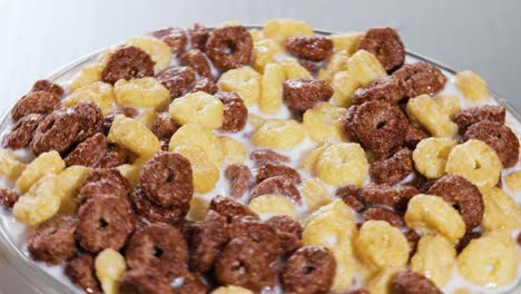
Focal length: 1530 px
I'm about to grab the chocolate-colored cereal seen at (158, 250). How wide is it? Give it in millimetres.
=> 14
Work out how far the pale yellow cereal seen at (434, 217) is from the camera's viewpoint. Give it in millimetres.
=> 380
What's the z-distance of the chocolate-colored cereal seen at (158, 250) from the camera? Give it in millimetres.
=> 367
